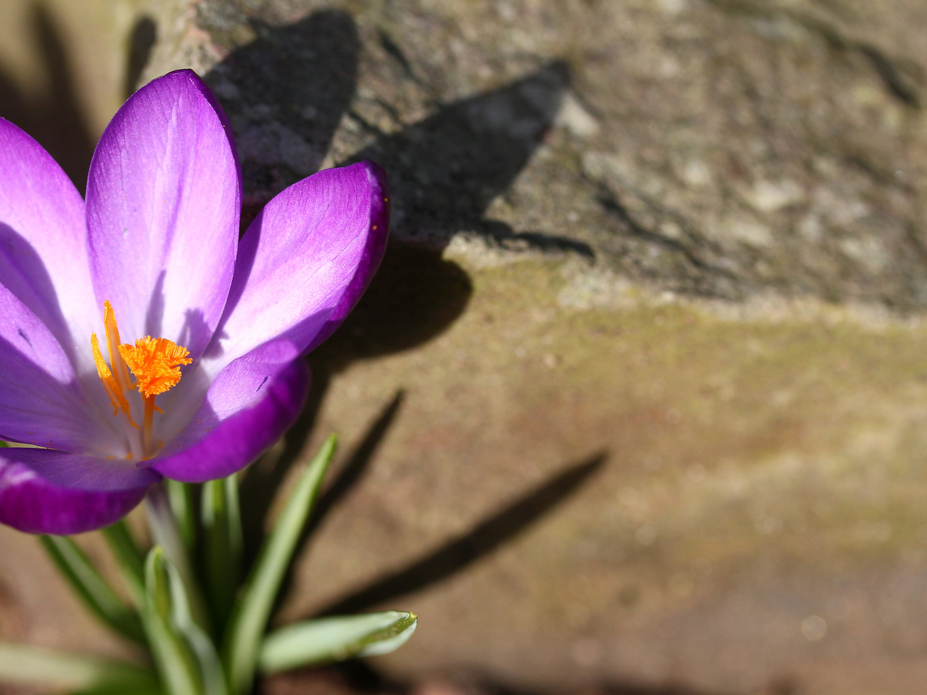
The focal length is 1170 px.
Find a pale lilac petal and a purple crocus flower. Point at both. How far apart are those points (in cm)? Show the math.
Pale lilac petal: at (283, 294), depth: about 13.0 cm
Purple crocus flower: at (100, 301), depth: about 13.5 cm
Gap across the image: about 2.1 cm
Depth gap = 13.5 - 13.0 = 0.5 cm
Distance = sqrt(gap across the image^2 + depth gap^2) = sqrt(2.1^2 + 0.5^2) = 2.2 cm
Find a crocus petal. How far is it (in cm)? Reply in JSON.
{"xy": [164, 211], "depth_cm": 13.4}
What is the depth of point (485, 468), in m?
0.18
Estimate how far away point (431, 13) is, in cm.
16.6
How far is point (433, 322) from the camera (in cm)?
15.1
